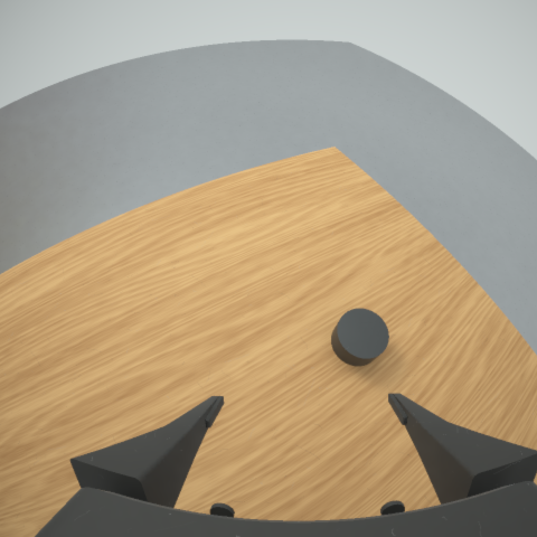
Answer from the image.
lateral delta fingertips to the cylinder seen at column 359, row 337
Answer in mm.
45 mm to the right
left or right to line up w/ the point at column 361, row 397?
Right
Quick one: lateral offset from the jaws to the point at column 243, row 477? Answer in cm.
4.5 cm to the left
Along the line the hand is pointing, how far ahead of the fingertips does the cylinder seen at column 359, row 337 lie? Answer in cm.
12.1 cm
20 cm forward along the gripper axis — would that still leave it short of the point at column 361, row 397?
Nope
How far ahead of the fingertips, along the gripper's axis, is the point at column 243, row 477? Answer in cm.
5.7 cm
